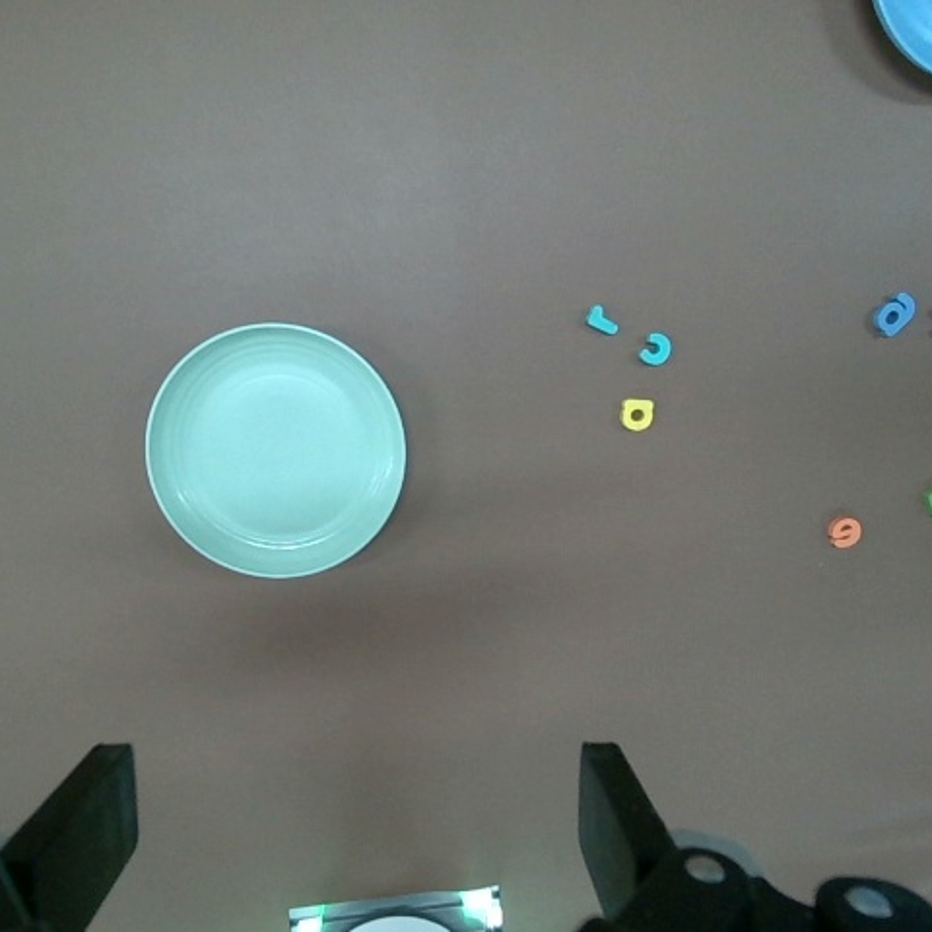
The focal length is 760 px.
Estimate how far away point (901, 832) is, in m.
0.70
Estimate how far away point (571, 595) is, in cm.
64.1
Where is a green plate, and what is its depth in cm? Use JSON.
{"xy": [274, 426], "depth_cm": 59.4}
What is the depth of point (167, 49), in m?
0.54
